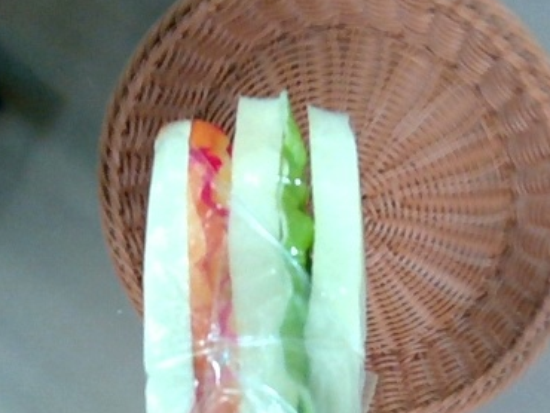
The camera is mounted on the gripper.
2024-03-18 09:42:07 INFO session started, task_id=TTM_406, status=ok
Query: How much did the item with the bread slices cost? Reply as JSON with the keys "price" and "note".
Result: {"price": null, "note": "The price can't be told from the photo."}
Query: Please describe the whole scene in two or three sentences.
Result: A layered sandwich with pale bread, an orange-red filling and a green leafy filling is in the foreground, covered in clear plastic. Behind it is a round, reddish-brown woven basket. The basket rests on a plain grey surface, with a blurry dark patch at the left edge.
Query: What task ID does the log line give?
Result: TTM_406
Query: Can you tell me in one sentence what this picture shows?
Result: A sandwich in clear wrapping is seen up close above a round, reddish-brown woven basket.
Query: Tell me how far it is between the wrapped sandwich at pixel <251, 342> and the spot at <204, 113>. Roughly is fine.
Result: 0.29 m
Query: Please report the distance between the lens and the wrapped sandwich at pixel <251, 342>. Roughly is fine.
Result: Around 0.11 m.
